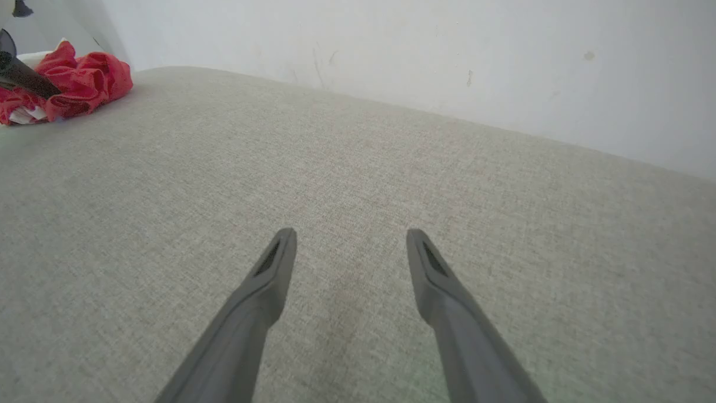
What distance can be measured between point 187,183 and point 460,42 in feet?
1.210

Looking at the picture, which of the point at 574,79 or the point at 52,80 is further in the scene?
the point at 574,79

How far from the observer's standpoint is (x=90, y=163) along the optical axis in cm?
21.1

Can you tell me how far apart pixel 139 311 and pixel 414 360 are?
115 millimetres

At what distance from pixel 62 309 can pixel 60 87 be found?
0.918 ft

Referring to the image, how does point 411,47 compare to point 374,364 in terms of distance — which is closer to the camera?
point 374,364

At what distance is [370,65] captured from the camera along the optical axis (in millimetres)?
474

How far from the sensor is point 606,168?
0.644 ft

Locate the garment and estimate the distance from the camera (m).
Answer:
(80, 83), 0.283 m

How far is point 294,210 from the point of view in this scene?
16.0 centimetres

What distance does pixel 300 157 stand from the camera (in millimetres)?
205

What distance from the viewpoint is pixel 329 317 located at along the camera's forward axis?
0.110 m

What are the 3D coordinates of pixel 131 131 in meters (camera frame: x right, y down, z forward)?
(-0.199, -0.062, 0.252)

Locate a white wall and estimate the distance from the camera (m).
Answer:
[418,53], 0.423 m

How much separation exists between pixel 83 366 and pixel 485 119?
46.7 centimetres

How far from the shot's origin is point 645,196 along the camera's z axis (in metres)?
0.170

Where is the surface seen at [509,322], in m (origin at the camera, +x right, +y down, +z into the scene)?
(0.058, 0.046, 0.107)

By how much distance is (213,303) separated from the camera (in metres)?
0.117

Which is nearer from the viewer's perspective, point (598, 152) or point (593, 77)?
point (598, 152)
